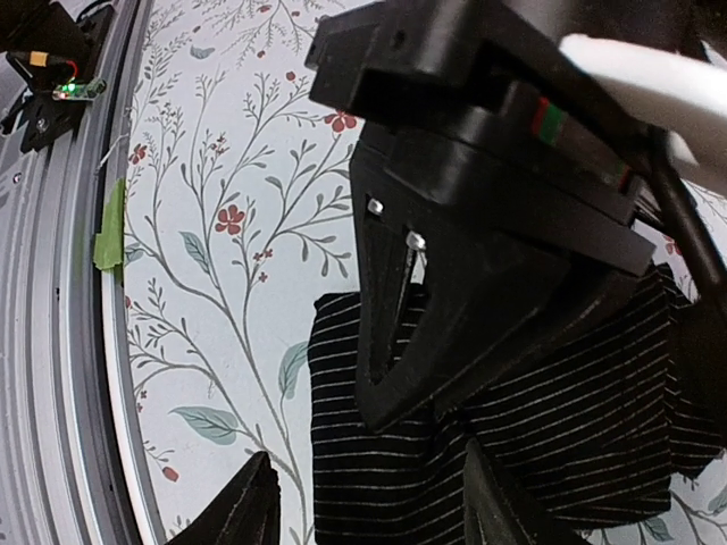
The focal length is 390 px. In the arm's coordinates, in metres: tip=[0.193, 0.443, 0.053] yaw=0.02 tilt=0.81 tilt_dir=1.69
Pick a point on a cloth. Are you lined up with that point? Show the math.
Cloth: at (594, 428)
Where the gripper would land if it went straight down: (378, 457)
Offset right in the image ~ 0.074 m
Offset up in the image ~ 0.002 m
Image right, in the arm's axes = (cos(yaw), sin(yaw)) = (cos(0.02), sin(0.02)) = (1.000, 0.020)
Image up, in the arm's axes = (-sin(yaw), cos(yaw)) = (-0.020, 1.000)
Move = offset right * image right + offset up * image up = 0.074 * (1.000, 0.020) + 0.002 * (-0.020, 1.000) = (0.074, 0.003) m
Target = tip + move = (0.193, 0.443) + (0.074, 0.003) = (0.267, 0.446) m
Length of the move = sqrt(0.074**2 + 0.003**2) = 0.074 m
Lined up (within 0.02 m)? 0.074 >= 0.02, so no
